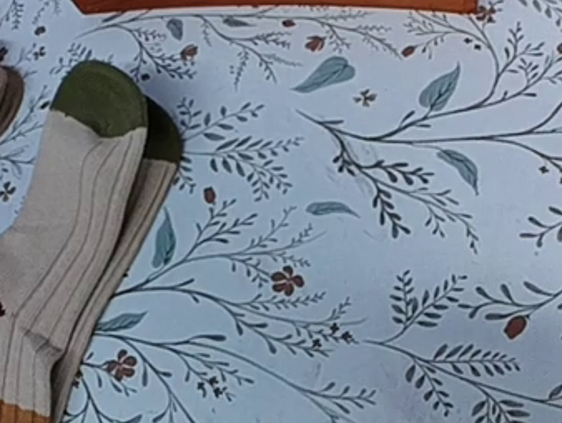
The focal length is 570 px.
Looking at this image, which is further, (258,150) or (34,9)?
(34,9)

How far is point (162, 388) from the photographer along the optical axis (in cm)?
24.4

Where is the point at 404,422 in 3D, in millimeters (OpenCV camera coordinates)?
(51, 83, 212)

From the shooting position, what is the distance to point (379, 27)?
30.1 cm

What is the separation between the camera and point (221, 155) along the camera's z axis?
291mm

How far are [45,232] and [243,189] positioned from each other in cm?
11.2

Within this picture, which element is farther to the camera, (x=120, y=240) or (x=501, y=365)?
(x=120, y=240)

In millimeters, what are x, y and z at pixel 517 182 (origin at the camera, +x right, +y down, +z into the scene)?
(108, -14, 244)

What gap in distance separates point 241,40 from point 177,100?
5.3 cm

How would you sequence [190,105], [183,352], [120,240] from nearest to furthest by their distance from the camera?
[183,352]
[120,240]
[190,105]

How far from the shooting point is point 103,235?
0.894 feet

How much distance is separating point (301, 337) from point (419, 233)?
69mm

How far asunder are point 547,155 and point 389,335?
113 millimetres

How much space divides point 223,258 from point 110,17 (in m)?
0.210

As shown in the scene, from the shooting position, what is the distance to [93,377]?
0.836 ft

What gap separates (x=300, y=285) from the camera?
0.249 meters

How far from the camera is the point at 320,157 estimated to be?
27.5cm

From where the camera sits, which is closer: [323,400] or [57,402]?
[323,400]

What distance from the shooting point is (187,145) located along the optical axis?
11.79 inches

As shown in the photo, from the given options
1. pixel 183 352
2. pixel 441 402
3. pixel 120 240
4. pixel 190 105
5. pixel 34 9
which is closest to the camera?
pixel 441 402

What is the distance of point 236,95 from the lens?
30.5 cm

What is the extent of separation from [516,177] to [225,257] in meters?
0.141

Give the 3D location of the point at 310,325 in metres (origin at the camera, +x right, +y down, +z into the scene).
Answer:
(0.013, 0.049, 0.240)
